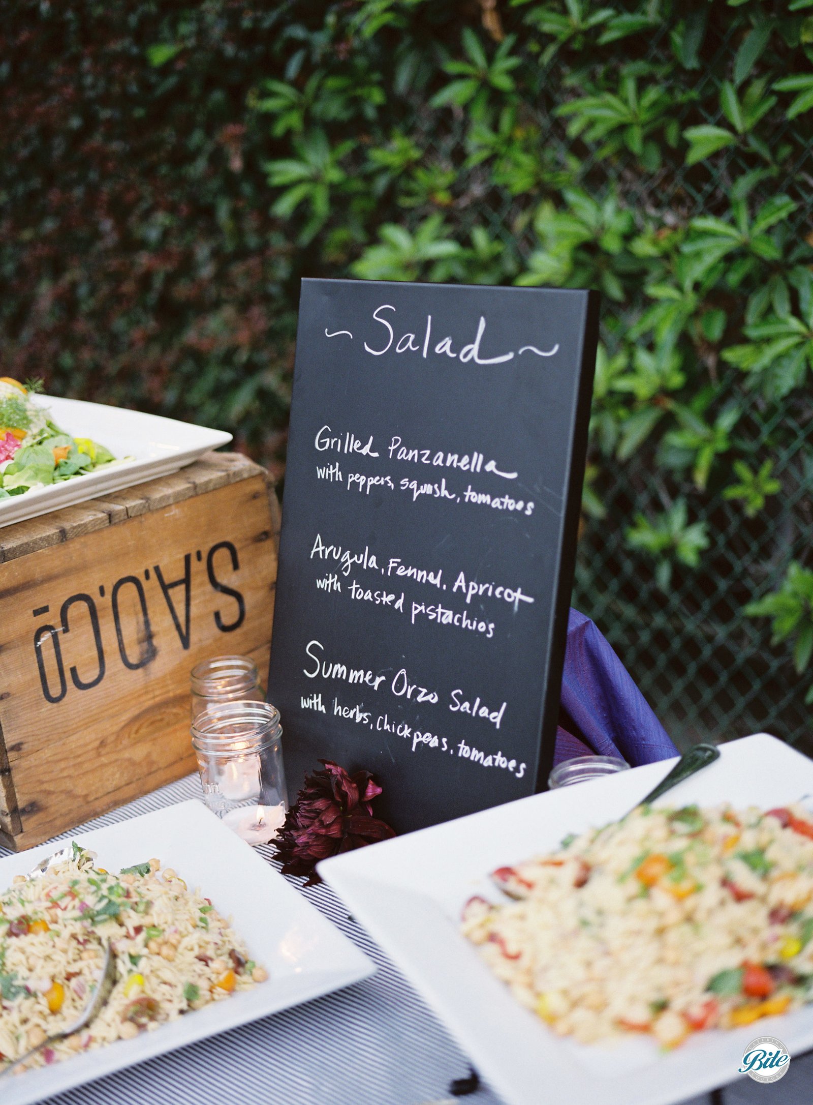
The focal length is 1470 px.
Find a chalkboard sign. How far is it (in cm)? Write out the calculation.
Position in the image: (432, 536)
Edge pixels: (410, 828), (449, 289)
Span in the image = √((449 − 410)² + (828 − 289)²) = 540 px
True span ≈ 45.1 cm
Depth = focal length × true span / span in the image = 1470 × 45.1 / 540 = 122.8 cm
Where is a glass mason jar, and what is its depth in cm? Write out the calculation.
Position in the image: (242, 767)
Edge pixels: (227, 702), (259, 843)
Span in the image = √((259 − 227)² + (843 − 702)²) = 145 px
True span ≈ 12.9 cm
Depth = focal length × true span / span in the image = 1470 × 12.9 / 145 = 130.8 cm
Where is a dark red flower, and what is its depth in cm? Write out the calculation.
Position in the image: (329, 820)
Edge pixels: (283, 873), (371, 776)
Span in the image = √((371 − 283)² + (873 − 776)²) = 131 px
True span ≈ 11.0 cm
Depth = focal length × true span / span in the image = 1470 × 11.0 / 131 = 123.4 cm
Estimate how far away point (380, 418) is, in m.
1.270
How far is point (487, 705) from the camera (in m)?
1.188
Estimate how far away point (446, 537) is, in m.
1.214
